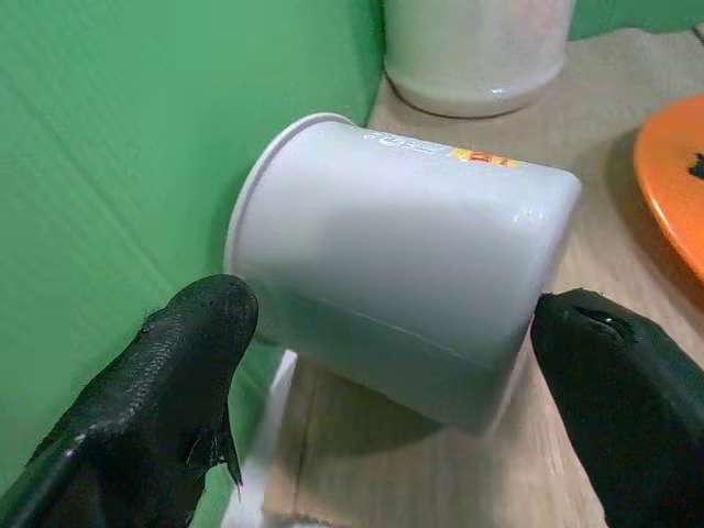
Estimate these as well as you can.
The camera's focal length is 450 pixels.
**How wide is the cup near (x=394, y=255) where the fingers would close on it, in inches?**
approx. 3.3 in

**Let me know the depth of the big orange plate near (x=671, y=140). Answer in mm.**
approx. 225 mm

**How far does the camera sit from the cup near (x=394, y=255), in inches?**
approx. 4.3 in

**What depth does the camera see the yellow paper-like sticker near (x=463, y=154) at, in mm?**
approx. 119 mm

